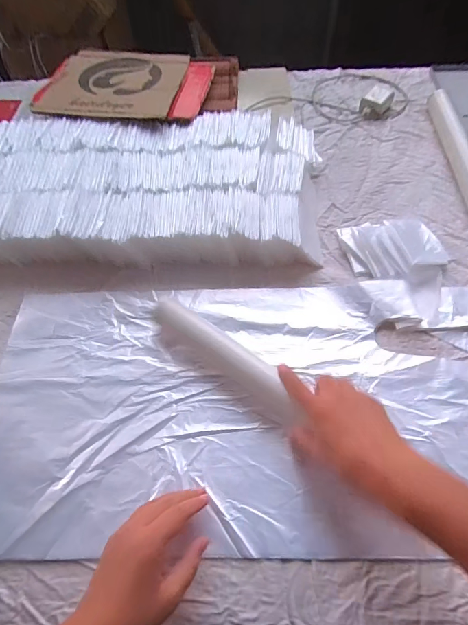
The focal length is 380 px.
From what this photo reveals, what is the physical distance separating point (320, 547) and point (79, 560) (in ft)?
0.75

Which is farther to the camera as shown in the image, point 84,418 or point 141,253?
point 141,253

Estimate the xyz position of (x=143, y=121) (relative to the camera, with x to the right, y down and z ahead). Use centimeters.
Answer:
(-15.0, -31.7, 63.4)

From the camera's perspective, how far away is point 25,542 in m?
0.37

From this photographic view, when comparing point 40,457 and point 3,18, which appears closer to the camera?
point 40,457

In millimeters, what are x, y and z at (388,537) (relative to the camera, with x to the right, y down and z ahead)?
(147, 213, 361)

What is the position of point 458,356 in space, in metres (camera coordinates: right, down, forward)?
(0.270, 0.053, 0.459)

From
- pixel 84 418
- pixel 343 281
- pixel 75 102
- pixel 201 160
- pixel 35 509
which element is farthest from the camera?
pixel 75 102

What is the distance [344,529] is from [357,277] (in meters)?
0.31

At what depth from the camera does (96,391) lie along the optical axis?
447 mm

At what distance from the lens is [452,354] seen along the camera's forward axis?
46.1 cm

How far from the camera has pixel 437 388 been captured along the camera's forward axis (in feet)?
1.42

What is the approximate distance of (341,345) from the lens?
0.47m

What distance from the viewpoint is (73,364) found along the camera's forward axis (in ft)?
1.52

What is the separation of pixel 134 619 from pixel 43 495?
0.554 ft

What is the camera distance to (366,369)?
45.0 cm

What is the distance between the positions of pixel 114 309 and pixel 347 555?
381 millimetres

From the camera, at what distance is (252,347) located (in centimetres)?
47.0

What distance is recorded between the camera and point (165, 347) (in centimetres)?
47.6

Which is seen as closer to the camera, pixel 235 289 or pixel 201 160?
pixel 235 289

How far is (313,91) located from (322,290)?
1.590ft

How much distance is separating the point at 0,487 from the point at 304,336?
0.37 meters

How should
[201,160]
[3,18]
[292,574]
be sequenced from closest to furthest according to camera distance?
[292,574] → [201,160] → [3,18]
